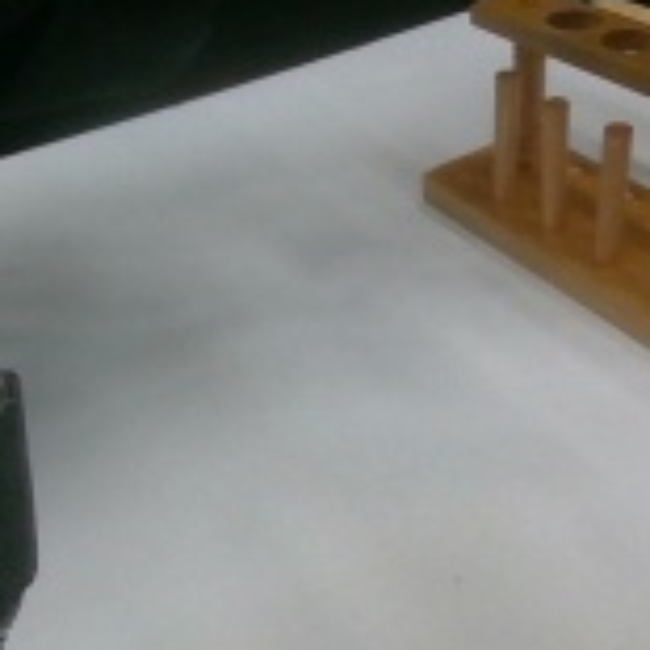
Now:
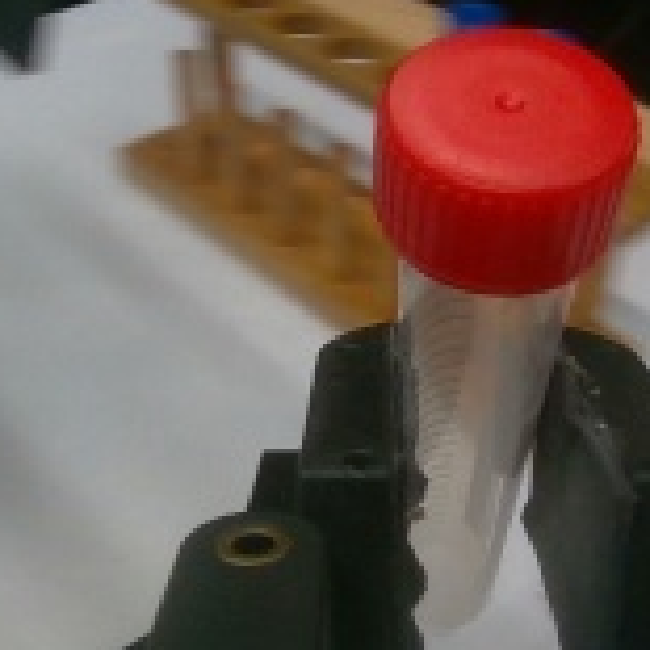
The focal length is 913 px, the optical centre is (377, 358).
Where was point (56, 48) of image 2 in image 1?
[351, 86]
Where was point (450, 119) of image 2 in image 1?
moved
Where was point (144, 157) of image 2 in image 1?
[454, 183]
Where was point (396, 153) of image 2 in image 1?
moved
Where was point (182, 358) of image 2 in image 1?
[505, 381]
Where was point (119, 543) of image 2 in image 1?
[460, 564]
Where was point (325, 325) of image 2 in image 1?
out of view
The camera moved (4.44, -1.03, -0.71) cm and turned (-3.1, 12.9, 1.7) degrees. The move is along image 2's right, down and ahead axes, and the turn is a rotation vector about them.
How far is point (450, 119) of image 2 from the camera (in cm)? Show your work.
In image 1: it moved, so can't triangulate
Depth ~ 6.0 cm
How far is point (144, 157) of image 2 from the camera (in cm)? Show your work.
In image 1: (454, 183)
Lens distortion: small
With the camera's turn undone = (454, 183) rotated by (3.1, -12.9, -1.7) degrees = (241, 130)
Shift in x = 241 - 144 = 97 px
Pixels from centre = 241 - 377 = -136 px
Depth = (focal length * move right - pixels from centre * move ahead) / shift = (913 * 4.44 - (-136) * (-0.71)) / 97 = (4053.72 - 96.56) / 97 = 3957.16 / 97 = 40.8 cm
